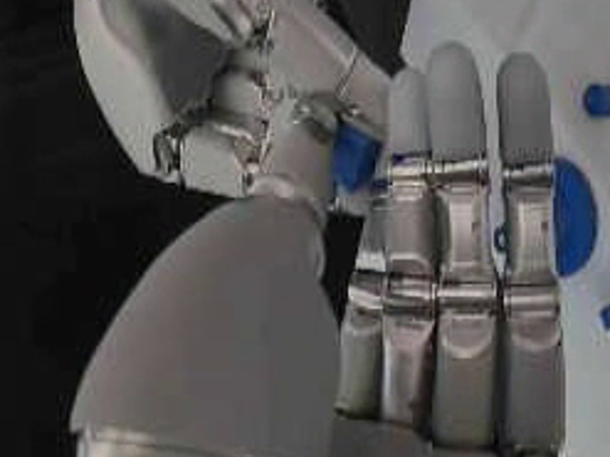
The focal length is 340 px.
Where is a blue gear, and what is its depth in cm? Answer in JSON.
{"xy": [564, 221], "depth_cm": 15.8}
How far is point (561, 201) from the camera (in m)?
0.157
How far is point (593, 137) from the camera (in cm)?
14.6
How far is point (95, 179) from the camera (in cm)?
74.8
